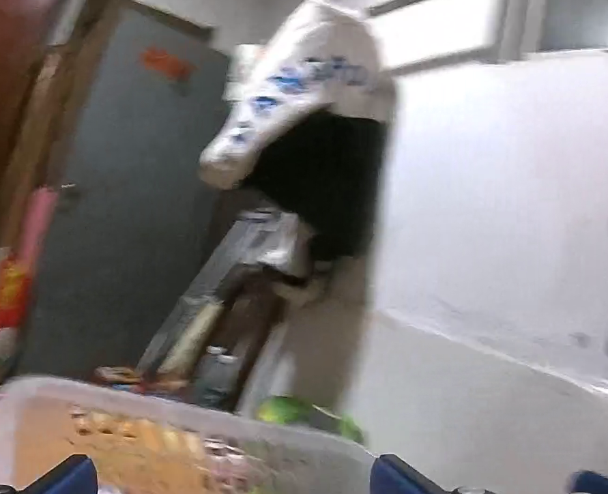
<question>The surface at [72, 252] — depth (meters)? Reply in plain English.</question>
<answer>About 2.37 metres.</answer>
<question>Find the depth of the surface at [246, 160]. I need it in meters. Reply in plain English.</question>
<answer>Roughly 1.15 metres from the viewpoint.</answer>
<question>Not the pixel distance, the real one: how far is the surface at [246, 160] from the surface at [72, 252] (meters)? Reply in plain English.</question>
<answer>approx 1.61 metres</answer>
